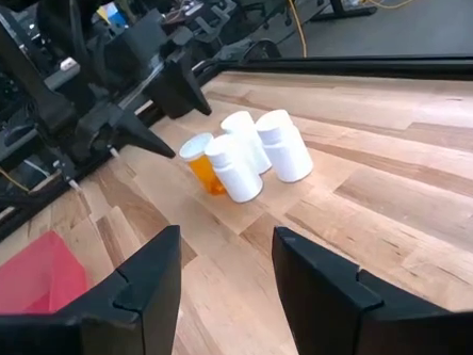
Along the viewing direction, how far away is the white bottle at pixel column 237, row 174? Round it.
=> roughly 37 cm
Quick check: width of the white bottle at pixel column 237, row 174? Round it.
=> roughly 3 cm
How much length does the white bottle at pixel column 237, row 174 have? Round it.
=> roughly 8 cm
